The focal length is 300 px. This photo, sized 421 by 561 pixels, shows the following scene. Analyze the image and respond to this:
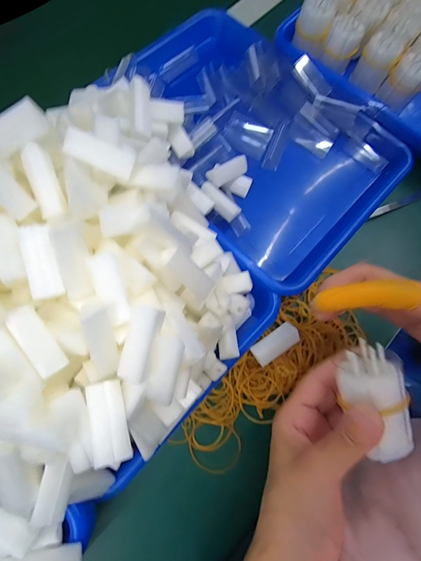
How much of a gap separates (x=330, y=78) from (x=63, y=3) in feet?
1.89

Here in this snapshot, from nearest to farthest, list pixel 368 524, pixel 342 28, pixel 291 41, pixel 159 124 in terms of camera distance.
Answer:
pixel 368 524
pixel 159 124
pixel 342 28
pixel 291 41

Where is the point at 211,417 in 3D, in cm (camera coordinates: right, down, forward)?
(0.1, 12.9, 28.3)

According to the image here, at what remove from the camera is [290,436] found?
0.22m

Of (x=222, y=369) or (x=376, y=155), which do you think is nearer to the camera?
(x=222, y=369)

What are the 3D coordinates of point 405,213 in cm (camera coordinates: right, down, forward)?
(24.2, -8.3, 37.2)

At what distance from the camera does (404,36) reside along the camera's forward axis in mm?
335

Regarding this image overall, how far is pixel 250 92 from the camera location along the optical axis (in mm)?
364

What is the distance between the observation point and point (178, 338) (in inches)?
7.61

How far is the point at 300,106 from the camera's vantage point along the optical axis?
362 millimetres

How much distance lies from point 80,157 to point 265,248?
0.21 m

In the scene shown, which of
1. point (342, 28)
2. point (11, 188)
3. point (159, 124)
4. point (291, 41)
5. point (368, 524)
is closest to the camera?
point (11, 188)

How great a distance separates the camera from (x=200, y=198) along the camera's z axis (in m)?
0.30

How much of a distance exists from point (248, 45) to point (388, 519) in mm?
502

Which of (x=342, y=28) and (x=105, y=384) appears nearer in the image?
(x=105, y=384)

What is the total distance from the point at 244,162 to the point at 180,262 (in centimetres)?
17.9

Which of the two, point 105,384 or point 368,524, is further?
point 368,524

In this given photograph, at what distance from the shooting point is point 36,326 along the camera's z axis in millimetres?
181

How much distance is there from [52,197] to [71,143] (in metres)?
0.04

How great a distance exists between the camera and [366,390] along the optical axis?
188 millimetres

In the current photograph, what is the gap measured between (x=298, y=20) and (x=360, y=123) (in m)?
0.14

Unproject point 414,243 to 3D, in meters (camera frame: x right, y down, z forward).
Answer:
(0.258, -0.046, 0.379)

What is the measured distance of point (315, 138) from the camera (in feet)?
1.21
